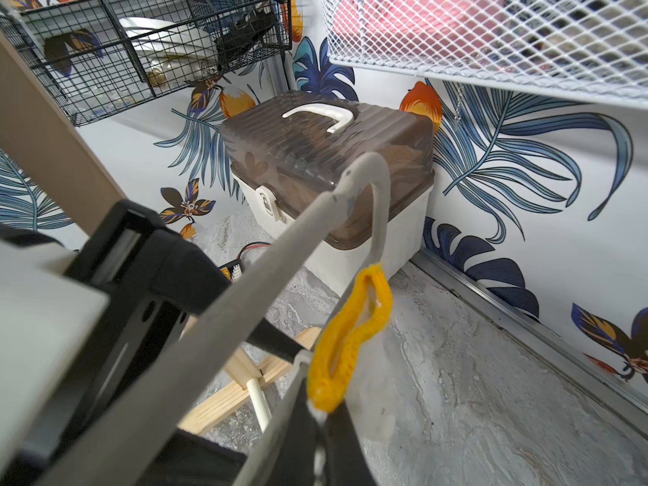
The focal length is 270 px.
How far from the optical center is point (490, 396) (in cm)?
31.2

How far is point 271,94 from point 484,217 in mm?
524

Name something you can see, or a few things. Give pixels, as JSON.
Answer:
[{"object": "yellow cuff", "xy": [351, 332]}]

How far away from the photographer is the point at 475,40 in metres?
0.15

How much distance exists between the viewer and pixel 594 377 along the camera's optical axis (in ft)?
1.02

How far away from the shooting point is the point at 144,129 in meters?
0.53

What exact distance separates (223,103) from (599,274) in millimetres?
671

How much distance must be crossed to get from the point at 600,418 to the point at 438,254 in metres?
0.26

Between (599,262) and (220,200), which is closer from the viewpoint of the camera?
(599,262)

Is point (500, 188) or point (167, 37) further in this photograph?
point (167, 37)

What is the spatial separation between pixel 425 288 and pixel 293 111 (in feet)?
1.10

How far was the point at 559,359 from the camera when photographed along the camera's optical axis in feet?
1.08

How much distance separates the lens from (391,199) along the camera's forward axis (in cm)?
33.9

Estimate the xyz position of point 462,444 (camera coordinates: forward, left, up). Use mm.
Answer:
(287, -144, -195)

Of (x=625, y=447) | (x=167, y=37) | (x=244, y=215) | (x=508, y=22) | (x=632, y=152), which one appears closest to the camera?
(x=508, y=22)

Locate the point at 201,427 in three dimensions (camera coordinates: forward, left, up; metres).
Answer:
(0.332, 0.148, -0.208)

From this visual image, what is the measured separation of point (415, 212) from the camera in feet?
1.26

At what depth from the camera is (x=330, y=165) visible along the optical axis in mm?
300
